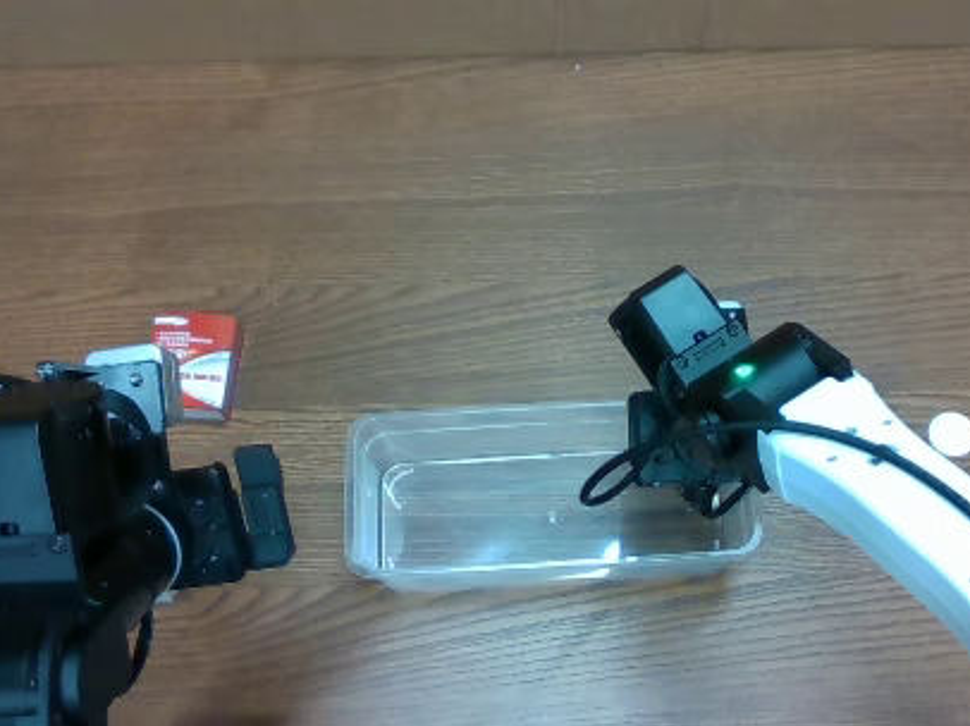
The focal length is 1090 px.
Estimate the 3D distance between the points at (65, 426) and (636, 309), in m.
0.339
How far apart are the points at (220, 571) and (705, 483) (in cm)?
34.2
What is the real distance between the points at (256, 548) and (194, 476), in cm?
5.7
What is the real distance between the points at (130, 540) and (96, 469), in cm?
5.8
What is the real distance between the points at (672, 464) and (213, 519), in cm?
32.4
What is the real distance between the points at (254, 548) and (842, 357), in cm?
33.3
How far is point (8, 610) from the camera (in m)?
0.420
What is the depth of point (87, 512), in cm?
46.8
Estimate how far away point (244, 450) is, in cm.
59.0
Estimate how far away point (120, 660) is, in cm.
44.9
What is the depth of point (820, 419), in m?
0.552
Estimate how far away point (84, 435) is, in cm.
46.3
